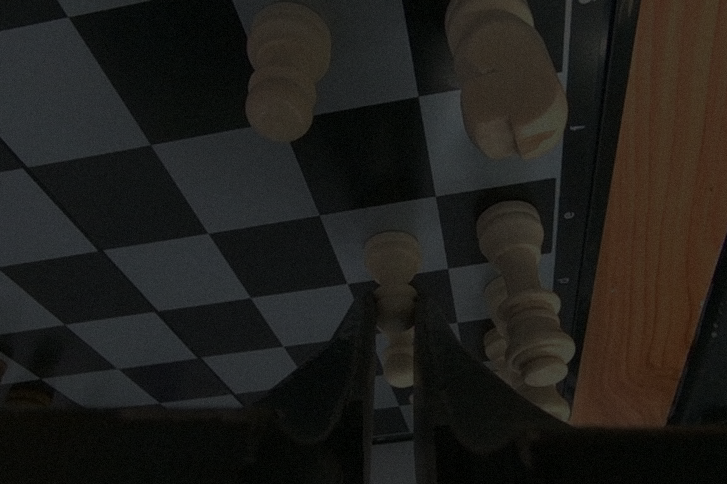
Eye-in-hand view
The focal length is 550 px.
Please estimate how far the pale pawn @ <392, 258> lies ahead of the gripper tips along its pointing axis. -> 9 millimeters
